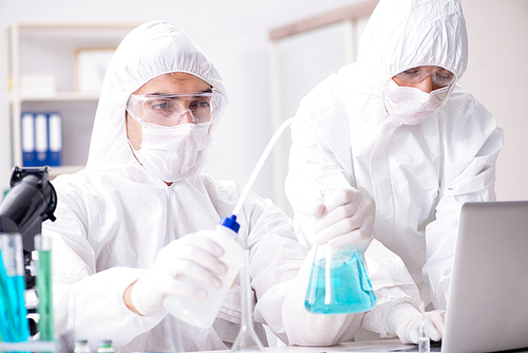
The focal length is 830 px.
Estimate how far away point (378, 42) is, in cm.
179.8
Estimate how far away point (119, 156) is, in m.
1.699
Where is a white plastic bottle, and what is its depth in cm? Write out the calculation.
Pixel: (214, 296)
Edges: (188, 322), (239, 225)
Apparent size = sqrt((239 - 188)^2 + (322 - 225)^2) = 110 px
Physical size ≈ 14.6 cm
Depth = focal length * physical size / apparent size = 830 * 14.6 / 110 = 110.2 cm
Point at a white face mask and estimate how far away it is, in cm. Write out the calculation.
Pixel: (173, 150)
Edges: (136, 156), (209, 144)
Apparent size = sqrt((209 - 136)^2 + (156 - 144)^2) = 74 px
Physical size ≈ 14.6 cm
Depth = focal length * physical size / apparent size = 830 * 14.6 / 74 = 163.8 cm
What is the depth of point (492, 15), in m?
2.901
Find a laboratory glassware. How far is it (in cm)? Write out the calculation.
Pixel: (338, 279)
Edges: (323, 189), (344, 313)
Apparent size = sqrt((344 - 323)^2 + (313 - 189)^2) = 126 px
Physical size ≈ 17.9 cm
Depth = focal length * physical size / apparent size = 830 * 17.9 / 126 = 117.9 cm
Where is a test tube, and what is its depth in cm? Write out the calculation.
Pixel: (44, 286)
Edges: (41, 236), (46, 339)
Apparent size = sqrt((46 - 41)^2 + (339 - 236)^2) = 103 px
Physical size ≈ 12.5 cm
Depth = focal length * physical size / apparent size = 830 * 12.5 / 103 = 100.7 cm
